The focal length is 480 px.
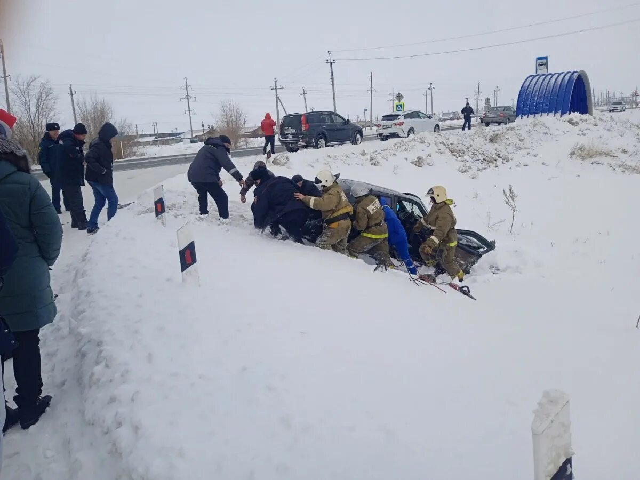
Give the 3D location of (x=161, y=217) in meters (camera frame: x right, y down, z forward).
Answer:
(-2.49, -0.35, 7.58)

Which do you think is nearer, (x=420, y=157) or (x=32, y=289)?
(x=32, y=289)

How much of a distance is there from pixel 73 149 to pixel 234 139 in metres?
27.1

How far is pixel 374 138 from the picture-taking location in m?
31.8

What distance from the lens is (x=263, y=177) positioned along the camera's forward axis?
23.5 feet

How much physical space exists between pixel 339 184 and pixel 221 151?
2.07 m

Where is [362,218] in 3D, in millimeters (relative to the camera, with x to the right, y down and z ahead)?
(625, -314, 7004)

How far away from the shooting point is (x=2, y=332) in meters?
2.72

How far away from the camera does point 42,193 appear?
3.38 meters

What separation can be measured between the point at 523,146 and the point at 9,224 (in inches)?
845

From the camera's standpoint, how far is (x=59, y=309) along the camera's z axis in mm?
5309

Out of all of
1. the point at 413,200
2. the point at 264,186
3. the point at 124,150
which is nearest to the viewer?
the point at 264,186

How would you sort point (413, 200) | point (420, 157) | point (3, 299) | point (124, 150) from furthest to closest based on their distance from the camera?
point (124, 150) > point (420, 157) > point (413, 200) > point (3, 299)

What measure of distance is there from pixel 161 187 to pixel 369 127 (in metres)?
61.5

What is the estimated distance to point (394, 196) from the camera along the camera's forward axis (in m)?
7.86

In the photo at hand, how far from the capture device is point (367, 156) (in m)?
16.9

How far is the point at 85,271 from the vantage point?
18.7ft

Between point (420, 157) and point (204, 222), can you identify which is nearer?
point (204, 222)

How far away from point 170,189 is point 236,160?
4.96 meters

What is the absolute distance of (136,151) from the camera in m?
32.5

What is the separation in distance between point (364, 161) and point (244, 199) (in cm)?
922

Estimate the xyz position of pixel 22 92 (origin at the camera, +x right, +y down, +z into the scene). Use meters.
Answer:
(-14.91, -7.38, 24.09)
